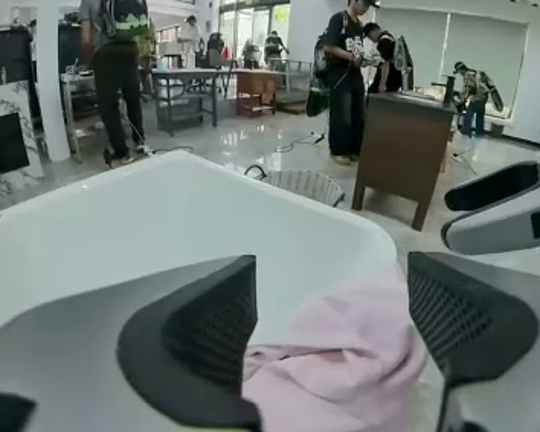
* **farther-by point (421, 63) vs point (363, 109):** 1.62 meters
* **real distance point (426, 28) to point (418, 124):** 4.58 meters
* **closest to lens, point (273, 164) or point (250, 57):** point (273, 164)
